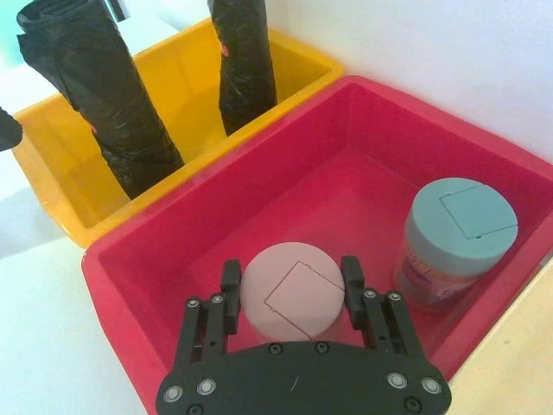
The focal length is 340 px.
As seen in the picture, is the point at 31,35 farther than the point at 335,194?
No

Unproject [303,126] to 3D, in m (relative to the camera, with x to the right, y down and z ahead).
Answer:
(0.019, -0.062, 0.259)

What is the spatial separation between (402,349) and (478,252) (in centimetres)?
6.6

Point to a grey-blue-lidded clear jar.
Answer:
(462, 226)

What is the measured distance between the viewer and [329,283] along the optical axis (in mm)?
161

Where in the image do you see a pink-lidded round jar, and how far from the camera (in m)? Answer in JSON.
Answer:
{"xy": [289, 303], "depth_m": 0.157}

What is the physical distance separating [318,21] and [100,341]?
0.307m

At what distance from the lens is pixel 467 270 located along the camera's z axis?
16.2cm

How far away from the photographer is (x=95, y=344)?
238mm

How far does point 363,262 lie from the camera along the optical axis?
9.67 inches

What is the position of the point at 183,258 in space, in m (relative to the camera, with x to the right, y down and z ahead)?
(-0.069, 0.038, 0.249)

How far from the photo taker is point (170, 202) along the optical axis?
0.214 metres

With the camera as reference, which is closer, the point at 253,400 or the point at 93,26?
the point at 253,400

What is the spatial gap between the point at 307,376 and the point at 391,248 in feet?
0.542

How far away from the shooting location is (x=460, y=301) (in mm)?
203

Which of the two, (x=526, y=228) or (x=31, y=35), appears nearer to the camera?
(x=31, y=35)

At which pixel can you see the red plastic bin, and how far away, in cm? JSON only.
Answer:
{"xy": [397, 107], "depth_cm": 24.6}

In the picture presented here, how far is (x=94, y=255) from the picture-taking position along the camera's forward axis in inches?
7.70

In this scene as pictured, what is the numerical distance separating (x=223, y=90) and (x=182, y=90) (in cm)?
8.9

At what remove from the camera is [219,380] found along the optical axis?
10.3cm
